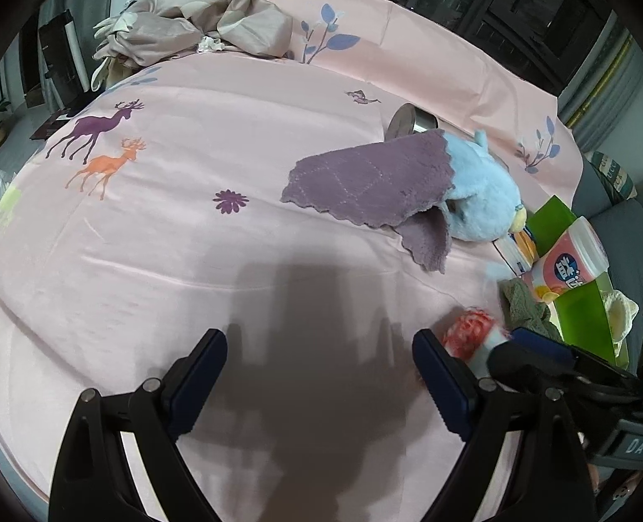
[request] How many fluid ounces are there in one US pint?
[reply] 16 fluid ounces
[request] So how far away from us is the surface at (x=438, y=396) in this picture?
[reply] 81 mm.
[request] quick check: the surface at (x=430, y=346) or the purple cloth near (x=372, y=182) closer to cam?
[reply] The surface at (x=430, y=346).
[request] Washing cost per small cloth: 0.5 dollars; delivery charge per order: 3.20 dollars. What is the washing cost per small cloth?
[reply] 0.5 dollars
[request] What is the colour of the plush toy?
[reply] Light blue
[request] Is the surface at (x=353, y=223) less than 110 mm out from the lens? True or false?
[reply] False.
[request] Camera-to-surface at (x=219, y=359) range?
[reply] 98 mm.
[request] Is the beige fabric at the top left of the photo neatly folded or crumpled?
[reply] The beige fabric is crumpled.
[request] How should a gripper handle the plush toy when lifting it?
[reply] It should grasp the soft body gently but securely and lift it slowly.
